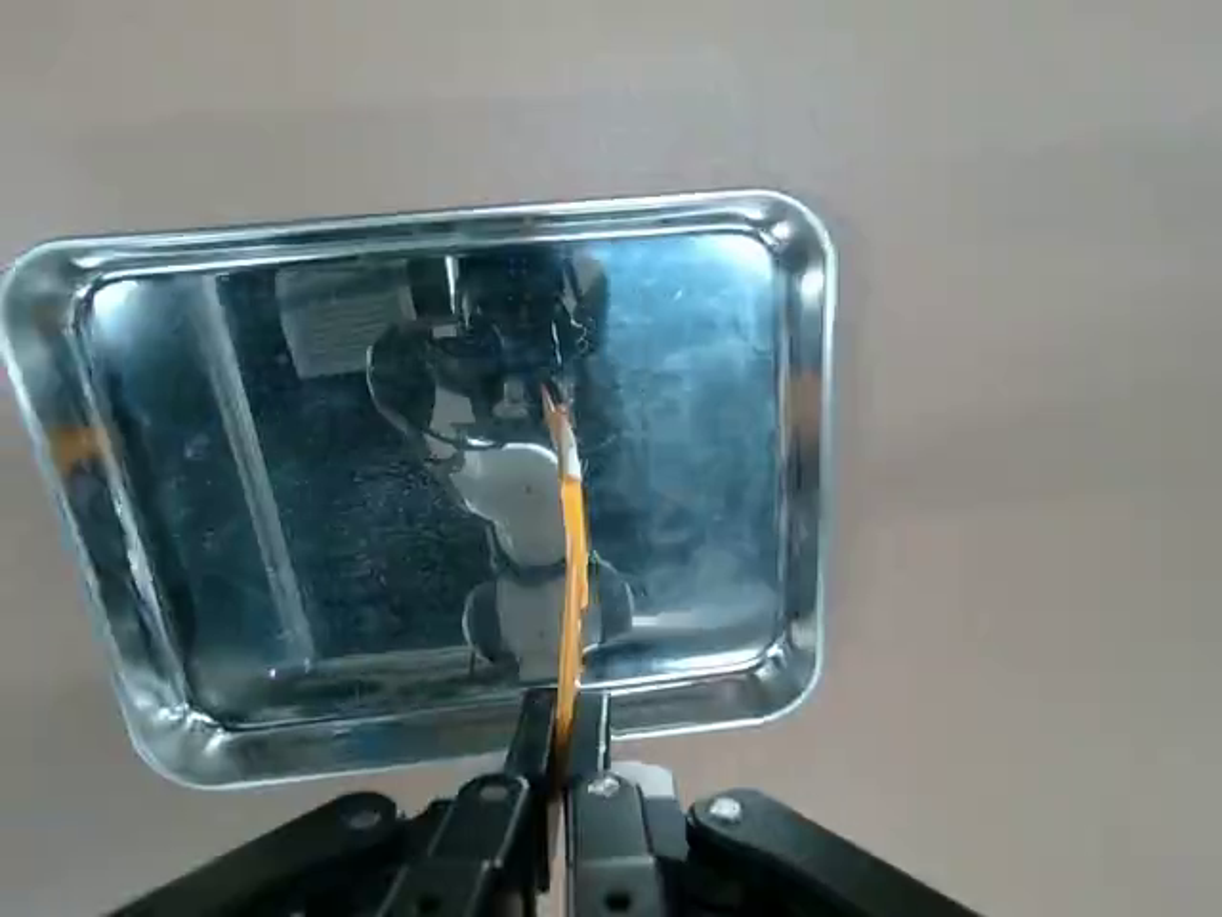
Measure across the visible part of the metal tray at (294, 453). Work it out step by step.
Physical size ≈ 26.2 cm
Edge pixels: (65, 519), (825, 459)
Apparent size = √((825 - 65)² + (519 - 459)²) = 762 px
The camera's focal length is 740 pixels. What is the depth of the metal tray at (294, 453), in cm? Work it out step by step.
Distance = focal length × physical size / apparent size = 740 × 26.2 / 762 = 25.4 cm
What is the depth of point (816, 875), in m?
0.088
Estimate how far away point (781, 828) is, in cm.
9.8
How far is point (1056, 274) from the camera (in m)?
0.277
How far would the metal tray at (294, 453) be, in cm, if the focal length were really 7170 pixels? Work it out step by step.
Distance = focal length × physical size / apparent size = 7170 × 26.2 / 762 = 246.5 cm
